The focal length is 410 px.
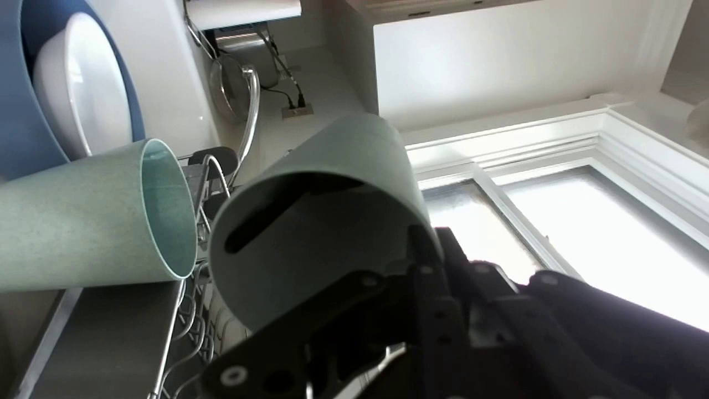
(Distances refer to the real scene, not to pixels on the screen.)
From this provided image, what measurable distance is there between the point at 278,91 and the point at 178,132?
2.171 feet

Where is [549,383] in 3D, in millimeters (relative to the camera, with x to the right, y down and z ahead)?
(36, 34, 77)

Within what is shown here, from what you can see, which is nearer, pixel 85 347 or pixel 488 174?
pixel 85 347

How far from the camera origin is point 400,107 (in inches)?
50.89

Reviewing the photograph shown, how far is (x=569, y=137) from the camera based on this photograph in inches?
51.03

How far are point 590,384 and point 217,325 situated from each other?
0.612m

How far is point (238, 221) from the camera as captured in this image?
6.21 inches

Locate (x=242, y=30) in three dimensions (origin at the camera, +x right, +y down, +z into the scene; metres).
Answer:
(-0.383, -0.573, 1.358)

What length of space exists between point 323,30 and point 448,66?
4.263ft

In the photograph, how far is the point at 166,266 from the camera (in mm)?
227

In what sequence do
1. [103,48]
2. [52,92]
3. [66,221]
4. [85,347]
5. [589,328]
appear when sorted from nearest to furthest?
[589,328] → [66,221] → [85,347] → [52,92] → [103,48]

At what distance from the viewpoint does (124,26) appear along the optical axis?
869 mm

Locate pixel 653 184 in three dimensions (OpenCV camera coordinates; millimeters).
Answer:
(832, -49, 1143)

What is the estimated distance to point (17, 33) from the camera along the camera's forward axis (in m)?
0.242

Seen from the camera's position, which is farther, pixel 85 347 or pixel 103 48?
pixel 103 48

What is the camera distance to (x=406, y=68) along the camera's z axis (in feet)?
4.059

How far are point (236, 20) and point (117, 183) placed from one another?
1083 millimetres

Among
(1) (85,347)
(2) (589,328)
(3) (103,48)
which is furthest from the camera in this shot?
(3) (103,48)

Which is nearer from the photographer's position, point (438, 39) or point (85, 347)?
point (85, 347)

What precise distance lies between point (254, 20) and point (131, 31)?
14.93 inches

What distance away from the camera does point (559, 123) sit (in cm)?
125.9

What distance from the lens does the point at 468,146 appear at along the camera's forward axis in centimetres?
124.9

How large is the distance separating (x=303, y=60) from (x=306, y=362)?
7.280ft
